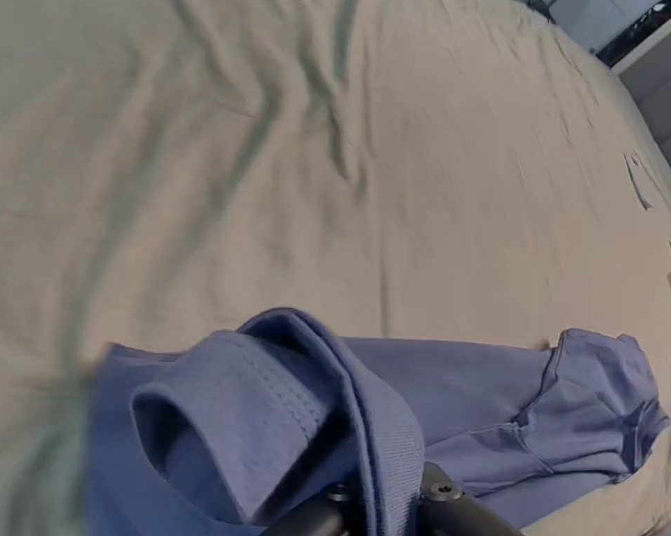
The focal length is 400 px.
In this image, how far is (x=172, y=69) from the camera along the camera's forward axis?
289 millimetres

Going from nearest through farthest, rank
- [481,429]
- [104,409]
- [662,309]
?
[104,409] → [481,429] → [662,309]

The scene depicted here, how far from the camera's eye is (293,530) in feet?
0.23

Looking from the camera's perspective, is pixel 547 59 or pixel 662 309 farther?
pixel 547 59

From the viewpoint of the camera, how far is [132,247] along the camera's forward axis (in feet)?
0.73

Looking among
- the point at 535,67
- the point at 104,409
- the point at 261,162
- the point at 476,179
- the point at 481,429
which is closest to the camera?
the point at 104,409

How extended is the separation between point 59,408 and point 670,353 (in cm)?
67.6

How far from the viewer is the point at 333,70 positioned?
1.180ft

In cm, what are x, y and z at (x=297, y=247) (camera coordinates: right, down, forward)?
(-2.6, -1.4, 26.7)

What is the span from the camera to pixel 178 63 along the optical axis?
0.29m

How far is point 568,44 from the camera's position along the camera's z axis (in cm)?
83.0

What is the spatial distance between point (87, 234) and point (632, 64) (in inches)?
54.04

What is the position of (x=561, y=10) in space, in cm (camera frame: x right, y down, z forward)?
(179.2, -223.3, 252.6)

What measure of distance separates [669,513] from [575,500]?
228 mm

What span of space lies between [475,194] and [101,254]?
1.050 ft

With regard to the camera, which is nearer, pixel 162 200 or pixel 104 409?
pixel 104 409

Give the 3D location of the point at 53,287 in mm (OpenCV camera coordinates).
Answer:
(-163, 8, 194)

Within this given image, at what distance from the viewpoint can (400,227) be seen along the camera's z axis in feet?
1.01

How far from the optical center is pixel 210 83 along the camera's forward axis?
297 mm

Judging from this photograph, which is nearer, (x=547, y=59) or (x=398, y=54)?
(x=398, y=54)

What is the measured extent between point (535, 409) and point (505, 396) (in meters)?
0.03

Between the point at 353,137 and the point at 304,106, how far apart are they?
5.0cm

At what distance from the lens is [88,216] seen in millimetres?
218
